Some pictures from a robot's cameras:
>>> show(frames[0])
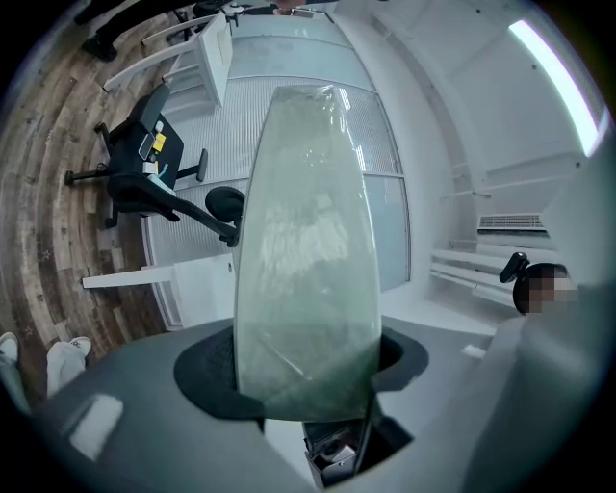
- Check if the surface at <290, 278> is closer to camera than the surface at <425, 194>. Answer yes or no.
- Yes.
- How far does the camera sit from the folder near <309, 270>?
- Approx. 7.5 cm.
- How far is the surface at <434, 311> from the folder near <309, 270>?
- Approx. 182.4 cm.
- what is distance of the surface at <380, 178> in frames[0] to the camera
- Approx. 118.3 cm.
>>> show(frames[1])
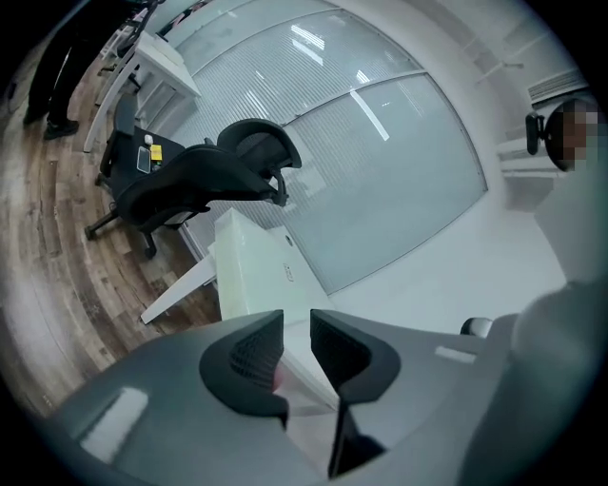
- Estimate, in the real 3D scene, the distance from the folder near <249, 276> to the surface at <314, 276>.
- Approx. 70.2 cm.
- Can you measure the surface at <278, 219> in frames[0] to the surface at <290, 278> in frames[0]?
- Approx. 3.3 cm.
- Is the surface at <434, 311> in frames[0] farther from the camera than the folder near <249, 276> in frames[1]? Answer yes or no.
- Yes.
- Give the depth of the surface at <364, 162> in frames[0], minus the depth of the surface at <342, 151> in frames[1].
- 40.3 cm.
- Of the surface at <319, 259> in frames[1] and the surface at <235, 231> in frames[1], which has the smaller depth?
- The surface at <235, 231> in frames[1].
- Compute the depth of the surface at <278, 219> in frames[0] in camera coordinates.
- Approx. 7.8 cm.
